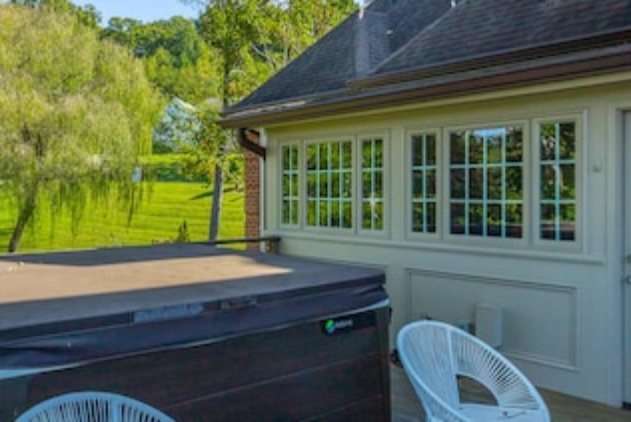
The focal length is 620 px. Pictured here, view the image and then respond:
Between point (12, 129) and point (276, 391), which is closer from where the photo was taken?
point (276, 391)

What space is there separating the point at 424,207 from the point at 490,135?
2.73ft

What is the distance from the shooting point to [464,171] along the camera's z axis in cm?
525

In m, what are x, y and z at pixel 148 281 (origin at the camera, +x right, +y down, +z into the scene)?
(-0.85, 0.35, 3.05)

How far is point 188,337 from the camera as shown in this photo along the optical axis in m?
2.39

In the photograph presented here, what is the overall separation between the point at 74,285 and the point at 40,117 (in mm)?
8702

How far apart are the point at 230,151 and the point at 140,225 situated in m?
2.82

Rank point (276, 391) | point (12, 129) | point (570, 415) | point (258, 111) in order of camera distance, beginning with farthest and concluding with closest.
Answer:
1. point (12, 129)
2. point (258, 111)
3. point (570, 415)
4. point (276, 391)

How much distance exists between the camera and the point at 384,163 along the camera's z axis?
5.77 metres

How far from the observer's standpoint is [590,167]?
178 inches

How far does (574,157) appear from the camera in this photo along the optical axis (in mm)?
4639

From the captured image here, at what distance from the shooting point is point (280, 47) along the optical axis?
495 inches

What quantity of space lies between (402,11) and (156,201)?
7.61m

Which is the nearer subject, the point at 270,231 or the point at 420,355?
the point at 420,355

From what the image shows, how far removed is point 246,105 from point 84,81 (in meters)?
5.52

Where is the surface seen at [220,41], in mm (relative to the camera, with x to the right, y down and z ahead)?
(-1804, -3167, 11482)

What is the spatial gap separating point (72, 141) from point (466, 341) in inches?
370

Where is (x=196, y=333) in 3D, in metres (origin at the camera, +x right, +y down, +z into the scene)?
(-0.48, 0.48, 2.42)

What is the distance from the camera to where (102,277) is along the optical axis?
3.20 meters

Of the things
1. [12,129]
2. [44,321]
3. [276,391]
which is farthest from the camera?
[12,129]

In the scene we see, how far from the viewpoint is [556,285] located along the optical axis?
4.69 m

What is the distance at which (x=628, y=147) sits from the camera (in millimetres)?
4428

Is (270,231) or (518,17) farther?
(270,231)
